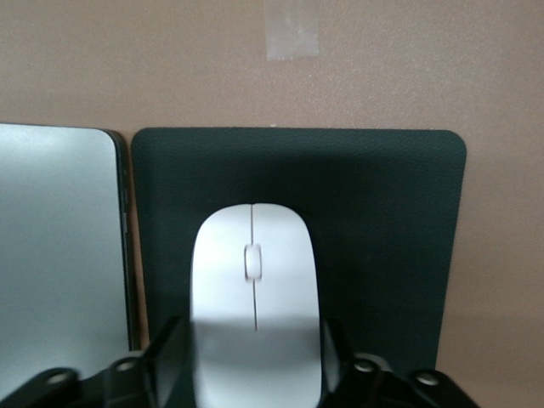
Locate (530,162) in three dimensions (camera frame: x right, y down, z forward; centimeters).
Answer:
(11.9, -2.1, 15.1)

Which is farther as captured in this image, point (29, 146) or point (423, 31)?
point (29, 146)

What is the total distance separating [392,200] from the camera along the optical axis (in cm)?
16.1

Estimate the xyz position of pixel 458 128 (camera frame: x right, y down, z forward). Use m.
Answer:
(0.085, -0.037, 0.151)

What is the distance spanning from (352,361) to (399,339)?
0.08 m

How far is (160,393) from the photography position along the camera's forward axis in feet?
0.41

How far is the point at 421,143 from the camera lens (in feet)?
0.50

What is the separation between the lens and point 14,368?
0.20m

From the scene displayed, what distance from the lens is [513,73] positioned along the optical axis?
0.14 m

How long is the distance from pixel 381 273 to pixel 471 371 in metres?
0.08

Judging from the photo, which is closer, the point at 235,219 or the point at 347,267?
the point at 235,219

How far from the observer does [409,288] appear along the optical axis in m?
0.17

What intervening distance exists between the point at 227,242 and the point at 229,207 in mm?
19

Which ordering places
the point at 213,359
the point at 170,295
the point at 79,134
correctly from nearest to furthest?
1. the point at 213,359
2. the point at 79,134
3. the point at 170,295

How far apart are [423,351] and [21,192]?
0.758ft

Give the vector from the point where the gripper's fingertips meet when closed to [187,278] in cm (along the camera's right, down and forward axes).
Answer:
(-3.8, -2.3, 2.0)

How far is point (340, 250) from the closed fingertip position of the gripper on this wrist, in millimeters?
60

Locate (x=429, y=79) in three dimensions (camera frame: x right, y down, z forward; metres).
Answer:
(0.070, -0.058, 0.148)

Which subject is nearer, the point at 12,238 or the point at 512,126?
the point at 512,126

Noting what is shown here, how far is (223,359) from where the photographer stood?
0.443 ft

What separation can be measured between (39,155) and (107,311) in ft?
0.30

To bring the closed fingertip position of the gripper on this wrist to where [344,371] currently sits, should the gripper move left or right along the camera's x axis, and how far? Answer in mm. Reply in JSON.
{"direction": "right", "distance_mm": 34}

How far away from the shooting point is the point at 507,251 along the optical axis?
16.2 cm

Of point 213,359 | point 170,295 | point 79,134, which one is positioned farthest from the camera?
point 170,295

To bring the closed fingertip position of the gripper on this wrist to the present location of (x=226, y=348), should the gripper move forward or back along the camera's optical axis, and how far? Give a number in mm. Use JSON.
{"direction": "back", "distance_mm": 29}

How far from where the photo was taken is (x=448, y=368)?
0.18 meters

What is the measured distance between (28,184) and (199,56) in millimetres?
111
